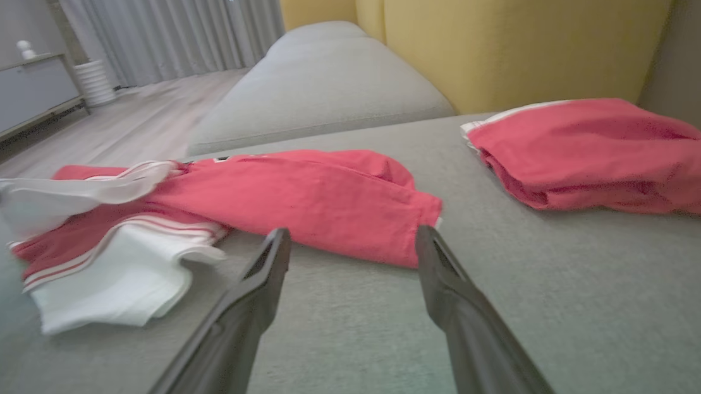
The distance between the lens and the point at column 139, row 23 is 10.3 feet.
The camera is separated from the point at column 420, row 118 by 1.9 feet.
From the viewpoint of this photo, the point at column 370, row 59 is 3.0 feet away.
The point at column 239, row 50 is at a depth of 11.0 feet.
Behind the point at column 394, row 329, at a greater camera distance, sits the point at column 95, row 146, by 5.3 feet.
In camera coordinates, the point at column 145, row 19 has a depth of 10.3 feet.
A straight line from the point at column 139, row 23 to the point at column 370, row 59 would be 11.3 feet long.
